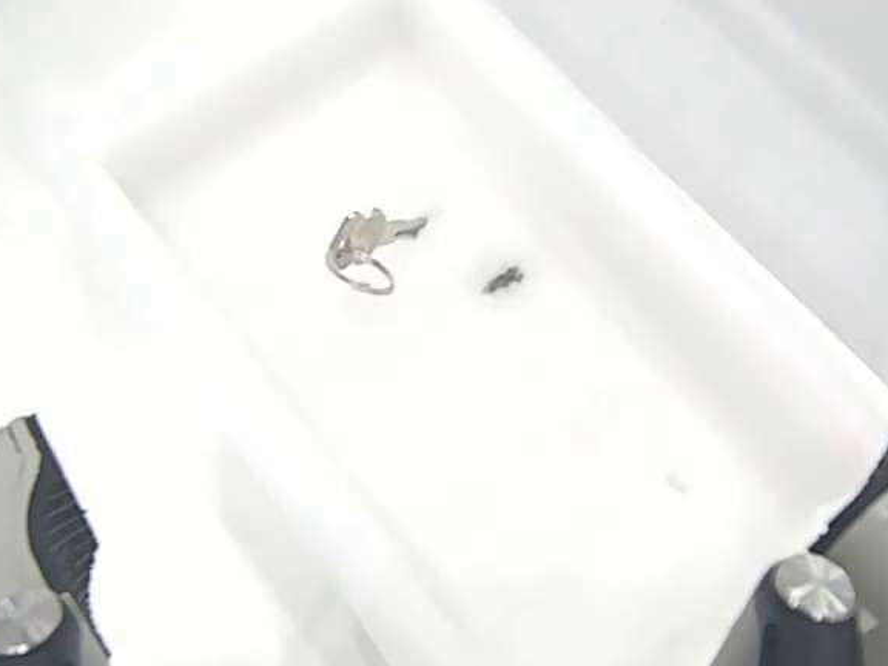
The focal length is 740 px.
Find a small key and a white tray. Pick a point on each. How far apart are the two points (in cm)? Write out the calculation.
Small key: at (367, 242), depth ≈ 26.9 cm
White tray: at (555, 159), depth ≈ 24.9 cm
Gap across the image ≈ 7.1 cm
Depth gap = 26.9 - 24.9 = 2.0 cm
Total distance = sqrt(gap across the image^2 + depth gap^2) = sqrt(7.1^2 + 2.0^2) = 7.4 cm
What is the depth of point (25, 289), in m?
0.270
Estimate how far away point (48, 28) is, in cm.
29.9
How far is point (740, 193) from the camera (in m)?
1.004
